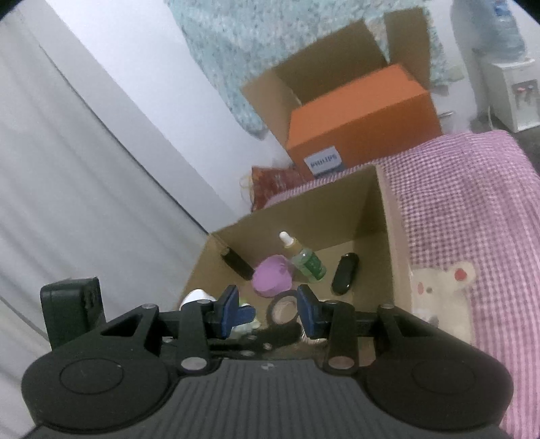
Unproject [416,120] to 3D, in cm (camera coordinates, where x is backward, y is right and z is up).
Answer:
(-50.2, 36.7, 27.1)

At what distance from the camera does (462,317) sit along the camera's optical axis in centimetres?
19.6

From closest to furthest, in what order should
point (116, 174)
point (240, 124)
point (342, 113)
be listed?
point (342, 113) → point (116, 174) → point (240, 124)

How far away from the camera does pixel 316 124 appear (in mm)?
656

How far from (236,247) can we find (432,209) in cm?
33.7

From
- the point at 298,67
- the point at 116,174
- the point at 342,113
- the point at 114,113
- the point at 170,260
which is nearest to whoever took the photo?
the point at 342,113

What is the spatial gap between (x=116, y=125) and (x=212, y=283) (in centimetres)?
104.8

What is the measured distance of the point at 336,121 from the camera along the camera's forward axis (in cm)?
60.4

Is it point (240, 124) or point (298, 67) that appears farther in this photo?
point (240, 124)

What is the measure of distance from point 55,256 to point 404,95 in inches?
54.71

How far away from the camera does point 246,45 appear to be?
1077mm

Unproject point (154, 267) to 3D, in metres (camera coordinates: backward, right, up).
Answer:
(-1.214, -0.599, -0.193)

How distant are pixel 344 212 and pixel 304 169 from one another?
397 millimetres

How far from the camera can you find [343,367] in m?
0.06

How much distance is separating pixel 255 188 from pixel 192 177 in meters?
0.30

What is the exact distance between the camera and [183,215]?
1.35 m

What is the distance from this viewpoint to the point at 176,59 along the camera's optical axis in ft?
3.54

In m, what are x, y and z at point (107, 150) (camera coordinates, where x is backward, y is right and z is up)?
(-1.036, -0.813, 0.405)

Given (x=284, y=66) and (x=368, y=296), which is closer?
(x=368, y=296)

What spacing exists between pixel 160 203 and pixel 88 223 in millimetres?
411

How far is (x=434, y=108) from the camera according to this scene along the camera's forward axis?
1.514ft

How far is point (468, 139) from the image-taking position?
1.065ft

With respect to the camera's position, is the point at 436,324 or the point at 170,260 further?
the point at 170,260
